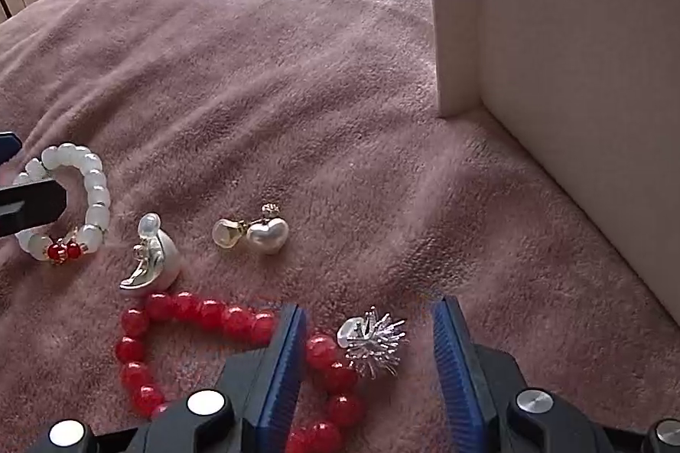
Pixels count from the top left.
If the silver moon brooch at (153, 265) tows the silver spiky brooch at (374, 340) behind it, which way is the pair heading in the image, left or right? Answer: Left.
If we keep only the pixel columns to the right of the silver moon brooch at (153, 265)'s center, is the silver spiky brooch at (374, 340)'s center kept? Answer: Yes.
